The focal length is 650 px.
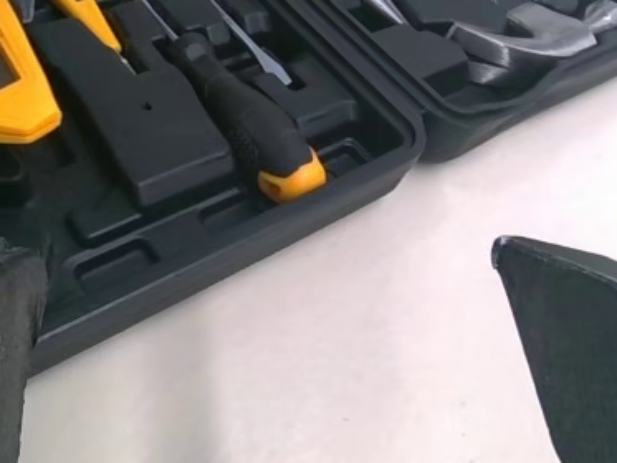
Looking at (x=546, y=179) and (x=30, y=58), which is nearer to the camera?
(x=30, y=58)

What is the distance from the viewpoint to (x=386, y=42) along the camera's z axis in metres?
0.27

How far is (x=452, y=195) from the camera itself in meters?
0.26

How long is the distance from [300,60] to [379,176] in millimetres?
69

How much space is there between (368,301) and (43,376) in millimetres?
108

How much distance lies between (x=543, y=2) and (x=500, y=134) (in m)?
0.08

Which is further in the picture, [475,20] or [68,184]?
[475,20]

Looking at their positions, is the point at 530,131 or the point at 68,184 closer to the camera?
the point at 68,184

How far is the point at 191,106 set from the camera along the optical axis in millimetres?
230

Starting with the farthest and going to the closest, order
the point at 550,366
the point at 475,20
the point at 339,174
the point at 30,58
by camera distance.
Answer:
the point at 475,20 → the point at 339,174 → the point at 30,58 → the point at 550,366

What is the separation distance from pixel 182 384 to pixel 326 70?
0.14 m

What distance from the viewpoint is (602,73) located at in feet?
1.02

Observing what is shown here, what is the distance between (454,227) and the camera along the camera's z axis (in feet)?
0.84

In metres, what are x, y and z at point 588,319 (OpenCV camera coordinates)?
(0.033, 0.010, 0.082)

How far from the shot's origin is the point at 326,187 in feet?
0.71

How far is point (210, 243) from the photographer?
194mm

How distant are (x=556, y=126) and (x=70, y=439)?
24.6 centimetres

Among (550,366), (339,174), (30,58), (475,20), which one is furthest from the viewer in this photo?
(475,20)

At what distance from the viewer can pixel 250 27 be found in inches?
10.66

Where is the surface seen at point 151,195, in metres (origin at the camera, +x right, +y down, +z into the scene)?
(-0.052, -0.012, 0.208)

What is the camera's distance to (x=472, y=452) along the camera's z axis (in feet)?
0.68

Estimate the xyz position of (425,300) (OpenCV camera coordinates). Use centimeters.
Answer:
(4.0, 2.3, 23.3)

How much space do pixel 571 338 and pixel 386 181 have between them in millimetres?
149
